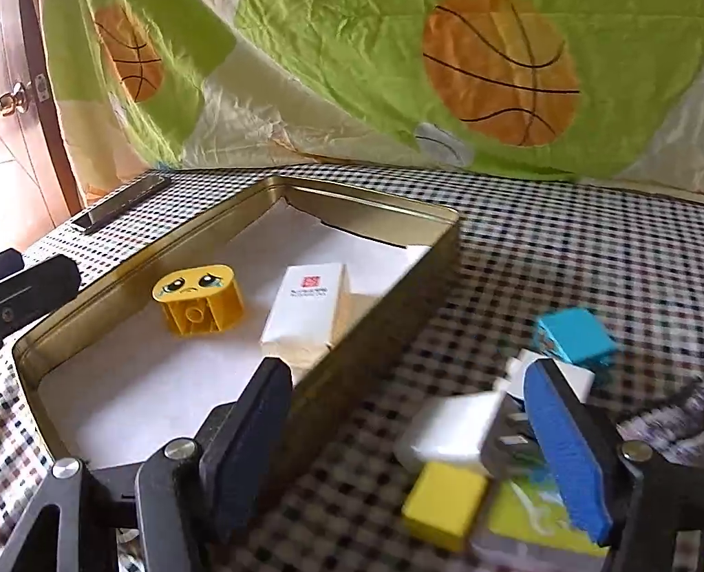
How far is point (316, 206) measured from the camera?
1.262 ft

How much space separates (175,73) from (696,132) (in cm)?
63.3

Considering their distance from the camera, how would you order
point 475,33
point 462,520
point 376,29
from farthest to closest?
1. point 376,29
2. point 475,33
3. point 462,520

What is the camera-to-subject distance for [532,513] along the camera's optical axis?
13.7cm

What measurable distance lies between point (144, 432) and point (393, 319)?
162mm

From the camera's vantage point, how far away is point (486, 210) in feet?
1.259

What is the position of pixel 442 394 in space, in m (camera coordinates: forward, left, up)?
(0.226, -0.049, -0.061)

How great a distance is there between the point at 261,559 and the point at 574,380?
168 mm

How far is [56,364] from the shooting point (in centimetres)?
25.8

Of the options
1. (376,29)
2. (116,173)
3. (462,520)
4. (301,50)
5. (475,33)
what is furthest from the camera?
(116,173)

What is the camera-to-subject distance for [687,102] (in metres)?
0.276

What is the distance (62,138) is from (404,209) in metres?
0.730

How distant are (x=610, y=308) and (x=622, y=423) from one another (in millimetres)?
119

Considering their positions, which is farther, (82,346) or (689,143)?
(689,143)

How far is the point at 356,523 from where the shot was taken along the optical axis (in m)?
0.172

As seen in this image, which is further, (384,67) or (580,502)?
(384,67)

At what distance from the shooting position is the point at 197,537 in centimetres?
6.1

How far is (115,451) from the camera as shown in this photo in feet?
0.675

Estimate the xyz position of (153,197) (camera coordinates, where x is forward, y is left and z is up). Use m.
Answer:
(0.545, 0.285, 0.119)

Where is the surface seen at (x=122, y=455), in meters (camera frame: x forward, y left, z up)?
(0.204, 0.134, -0.098)

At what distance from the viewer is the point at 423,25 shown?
34.5 cm

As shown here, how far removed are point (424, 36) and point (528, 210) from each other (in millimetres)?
198

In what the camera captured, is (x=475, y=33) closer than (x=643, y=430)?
No
